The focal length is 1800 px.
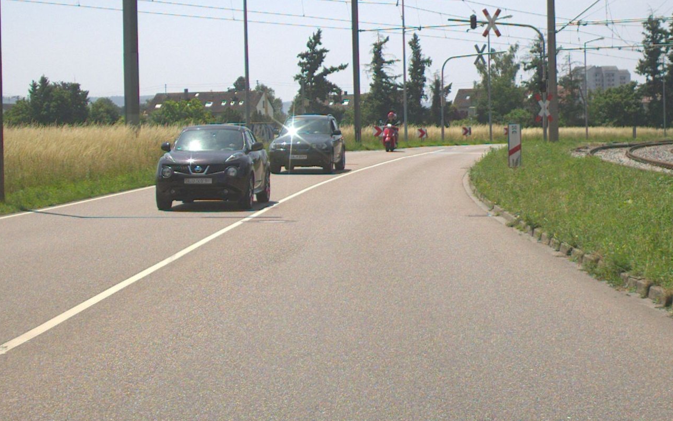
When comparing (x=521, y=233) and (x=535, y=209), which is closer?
(x=521, y=233)

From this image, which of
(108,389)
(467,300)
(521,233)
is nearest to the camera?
(108,389)

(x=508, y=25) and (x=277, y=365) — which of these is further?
(x=508, y=25)

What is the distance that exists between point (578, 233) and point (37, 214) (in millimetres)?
12545

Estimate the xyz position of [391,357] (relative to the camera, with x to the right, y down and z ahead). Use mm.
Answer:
(381, 1015, 12571)

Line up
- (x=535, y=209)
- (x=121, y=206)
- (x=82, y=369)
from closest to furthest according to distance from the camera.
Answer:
1. (x=82, y=369)
2. (x=535, y=209)
3. (x=121, y=206)

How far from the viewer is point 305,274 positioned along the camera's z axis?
19.2 metres

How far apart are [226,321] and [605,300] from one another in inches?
154

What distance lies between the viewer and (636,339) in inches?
546

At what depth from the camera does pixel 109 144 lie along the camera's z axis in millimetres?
49097

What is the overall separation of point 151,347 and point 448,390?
2.93m

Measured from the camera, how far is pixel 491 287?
709 inches

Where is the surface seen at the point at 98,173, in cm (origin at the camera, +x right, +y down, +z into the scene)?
(-582, -90, 4418)

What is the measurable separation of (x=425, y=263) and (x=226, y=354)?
8448 millimetres

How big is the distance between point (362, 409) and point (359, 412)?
0.03m

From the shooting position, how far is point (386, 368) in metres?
12.0

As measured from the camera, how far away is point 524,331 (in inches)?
560

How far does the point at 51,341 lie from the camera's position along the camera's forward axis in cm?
1348

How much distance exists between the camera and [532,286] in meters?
18.2

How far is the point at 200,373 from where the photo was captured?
38.4ft

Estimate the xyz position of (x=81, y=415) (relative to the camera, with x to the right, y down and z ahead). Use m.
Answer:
(-1.40, 1.12, 9.98)

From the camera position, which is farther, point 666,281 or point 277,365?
point 666,281

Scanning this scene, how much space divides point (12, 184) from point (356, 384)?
24.4 metres
